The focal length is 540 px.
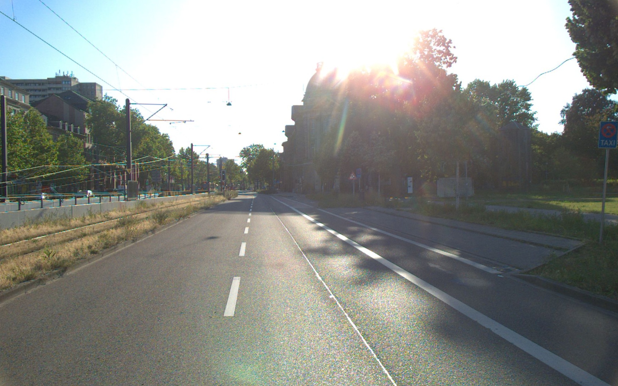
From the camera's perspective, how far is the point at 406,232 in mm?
19105

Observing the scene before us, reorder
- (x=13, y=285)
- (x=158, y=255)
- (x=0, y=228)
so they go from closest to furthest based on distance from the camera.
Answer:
(x=13, y=285)
(x=158, y=255)
(x=0, y=228)

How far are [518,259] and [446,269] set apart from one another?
203 cm

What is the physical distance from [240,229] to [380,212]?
42.2ft

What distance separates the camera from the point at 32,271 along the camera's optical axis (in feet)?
28.7

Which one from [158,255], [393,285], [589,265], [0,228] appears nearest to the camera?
[393,285]

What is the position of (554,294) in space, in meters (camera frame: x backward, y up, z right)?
(-8.14, -1.45, 3.70)

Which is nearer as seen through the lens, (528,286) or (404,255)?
(528,286)

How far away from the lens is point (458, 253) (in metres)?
12.8

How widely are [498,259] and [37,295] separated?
906 cm

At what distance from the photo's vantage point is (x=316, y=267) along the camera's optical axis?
34.9 ft

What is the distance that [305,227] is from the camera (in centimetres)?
2048

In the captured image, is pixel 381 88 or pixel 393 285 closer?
pixel 393 285

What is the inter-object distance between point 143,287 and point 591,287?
22.0 ft

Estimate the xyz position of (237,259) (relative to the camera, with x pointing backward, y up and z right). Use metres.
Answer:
(-11.68, -1.37, -1.55)

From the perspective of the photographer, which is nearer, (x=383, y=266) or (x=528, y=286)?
(x=528, y=286)

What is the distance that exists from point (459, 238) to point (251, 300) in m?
10.2

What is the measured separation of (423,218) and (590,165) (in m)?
63.5

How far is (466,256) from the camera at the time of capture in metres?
12.3

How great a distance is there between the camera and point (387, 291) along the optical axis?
8.17m

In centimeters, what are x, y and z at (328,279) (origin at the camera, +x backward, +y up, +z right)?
(-909, -139, 33)

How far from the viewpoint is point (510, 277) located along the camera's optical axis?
31.2 ft

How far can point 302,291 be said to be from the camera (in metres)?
8.19
